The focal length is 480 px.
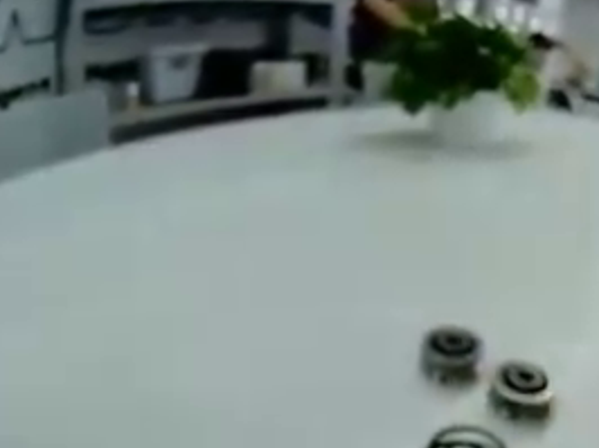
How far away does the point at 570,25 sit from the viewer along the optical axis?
432.1cm

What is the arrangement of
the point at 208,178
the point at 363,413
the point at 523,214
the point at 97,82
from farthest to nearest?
the point at 97,82, the point at 208,178, the point at 523,214, the point at 363,413

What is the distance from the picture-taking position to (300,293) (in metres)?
0.409

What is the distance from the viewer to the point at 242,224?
56.9 centimetres

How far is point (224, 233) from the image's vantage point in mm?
548

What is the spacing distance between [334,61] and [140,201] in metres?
2.056

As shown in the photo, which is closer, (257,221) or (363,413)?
(363,413)

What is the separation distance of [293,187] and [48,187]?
0.500 m

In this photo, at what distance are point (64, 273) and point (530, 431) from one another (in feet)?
1.542

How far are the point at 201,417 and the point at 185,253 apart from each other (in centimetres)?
25.0

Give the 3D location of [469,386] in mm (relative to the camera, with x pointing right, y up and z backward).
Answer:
(107, -104, -280)

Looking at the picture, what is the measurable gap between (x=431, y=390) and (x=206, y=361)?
0.520ft

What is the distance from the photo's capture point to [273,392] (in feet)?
0.956

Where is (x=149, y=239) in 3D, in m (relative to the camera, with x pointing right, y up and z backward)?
(-0.178, -0.013, -0.548)

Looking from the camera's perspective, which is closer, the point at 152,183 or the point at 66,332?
the point at 66,332

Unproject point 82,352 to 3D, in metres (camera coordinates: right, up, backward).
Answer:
(-0.179, -0.091, -0.346)

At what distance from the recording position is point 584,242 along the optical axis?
1.599 feet

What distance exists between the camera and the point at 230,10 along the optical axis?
2.645m

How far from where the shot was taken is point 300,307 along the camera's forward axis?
38.8 cm

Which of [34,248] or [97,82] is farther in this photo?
[97,82]

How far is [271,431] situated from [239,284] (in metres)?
0.184

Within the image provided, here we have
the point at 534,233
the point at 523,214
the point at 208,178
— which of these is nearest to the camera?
the point at 534,233

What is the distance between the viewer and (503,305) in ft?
1.211
